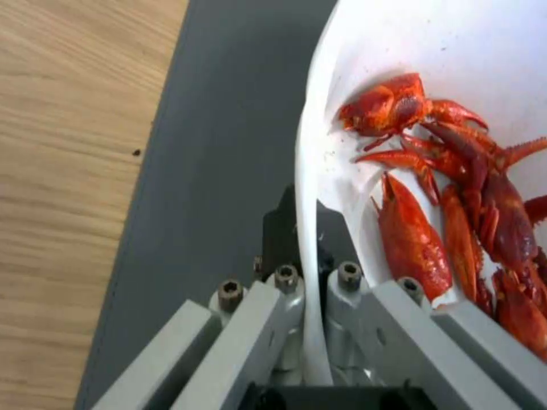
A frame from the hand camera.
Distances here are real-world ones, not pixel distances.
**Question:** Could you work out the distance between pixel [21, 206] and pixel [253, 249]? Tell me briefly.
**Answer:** As the crow flies, pixel [21, 206] to pixel [253, 249] is 12.0cm.

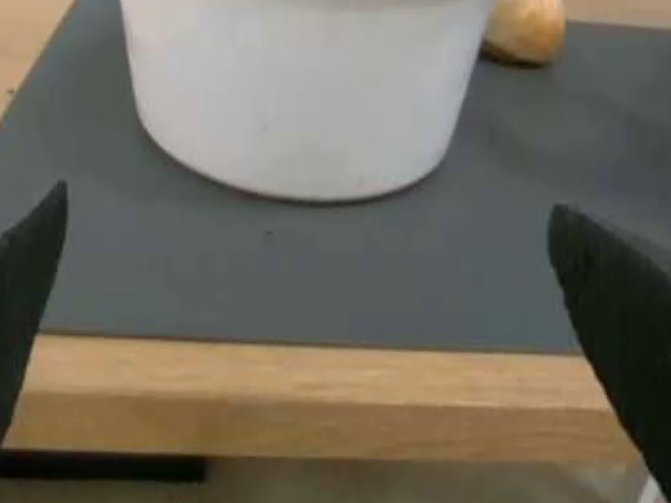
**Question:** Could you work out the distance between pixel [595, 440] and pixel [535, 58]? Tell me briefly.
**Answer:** As the crow flies, pixel [595, 440] to pixel [535, 58] is 28.9cm.

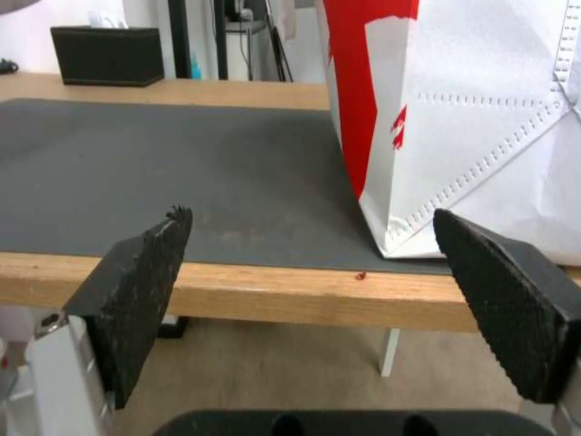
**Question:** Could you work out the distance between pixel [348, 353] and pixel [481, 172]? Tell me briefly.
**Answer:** As the crow flies, pixel [348, 353] to pixel [481, 172] is 99.7cm.

